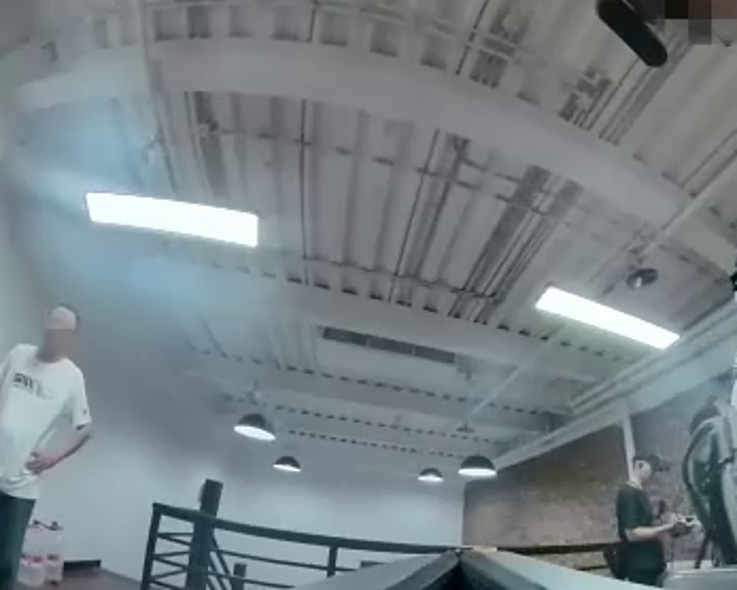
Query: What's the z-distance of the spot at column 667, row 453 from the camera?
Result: 1873mm
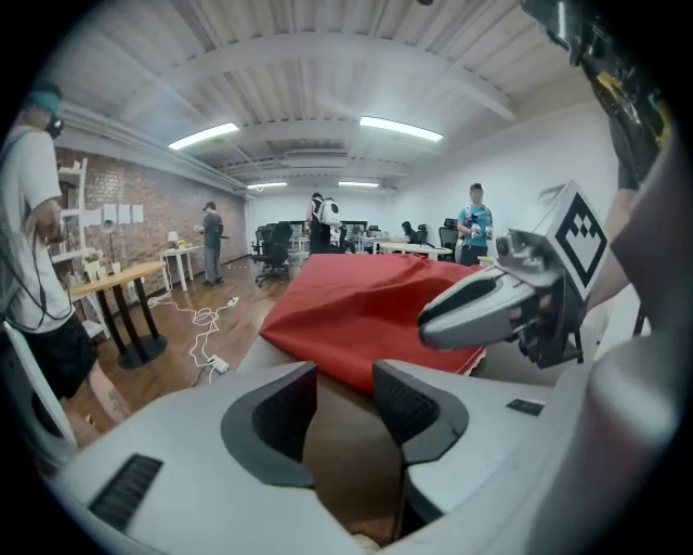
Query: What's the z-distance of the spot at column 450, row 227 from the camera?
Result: 2588mm
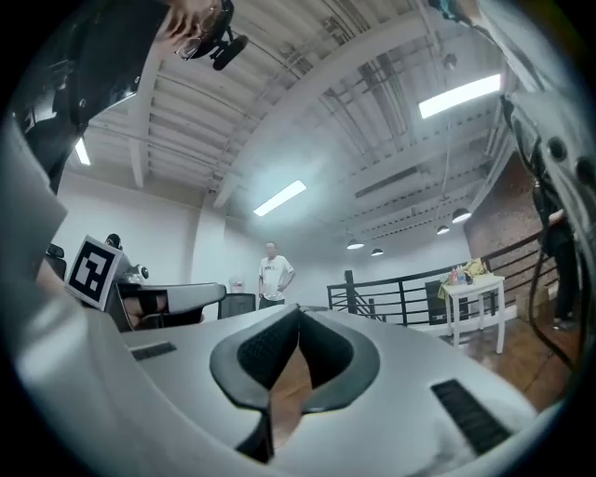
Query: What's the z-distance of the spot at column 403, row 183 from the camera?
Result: 2350mm
